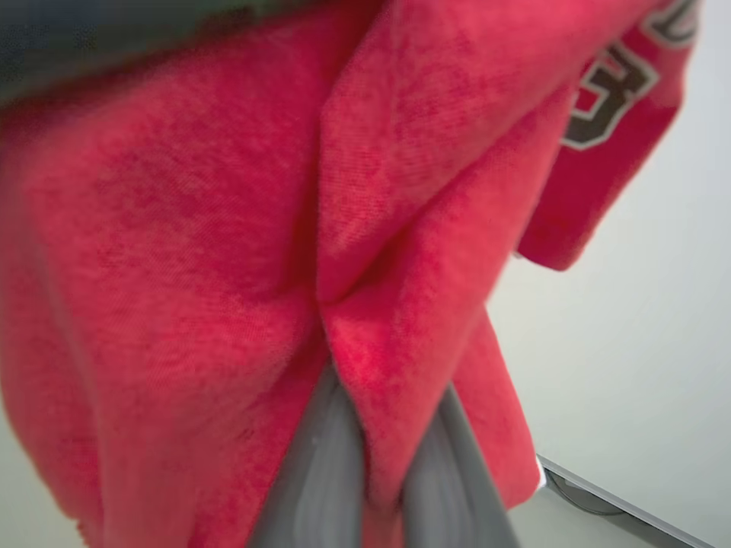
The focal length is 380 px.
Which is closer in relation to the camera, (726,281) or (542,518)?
(726,281)

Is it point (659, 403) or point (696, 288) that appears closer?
point (696, 288)

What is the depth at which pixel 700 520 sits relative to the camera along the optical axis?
1.753 feet

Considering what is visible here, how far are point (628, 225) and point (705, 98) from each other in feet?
0.56

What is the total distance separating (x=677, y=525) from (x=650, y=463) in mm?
122

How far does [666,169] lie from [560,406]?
40.7cm

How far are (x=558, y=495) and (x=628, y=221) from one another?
549 mm

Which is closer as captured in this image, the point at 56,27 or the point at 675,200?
the point at 56,27

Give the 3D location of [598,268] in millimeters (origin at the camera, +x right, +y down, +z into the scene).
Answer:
(342, -8, 527)

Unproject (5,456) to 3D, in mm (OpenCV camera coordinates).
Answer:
(-626, 317, 646)

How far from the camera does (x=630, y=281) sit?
0.51 meters

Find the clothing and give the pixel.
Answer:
[207,229]

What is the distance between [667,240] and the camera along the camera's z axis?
466mm

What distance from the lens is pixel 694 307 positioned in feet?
1.53

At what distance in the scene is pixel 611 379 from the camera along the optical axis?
21.97 inches

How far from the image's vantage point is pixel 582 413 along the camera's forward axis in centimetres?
60.2

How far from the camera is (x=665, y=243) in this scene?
1.538 feet

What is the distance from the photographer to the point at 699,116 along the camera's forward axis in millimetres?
411
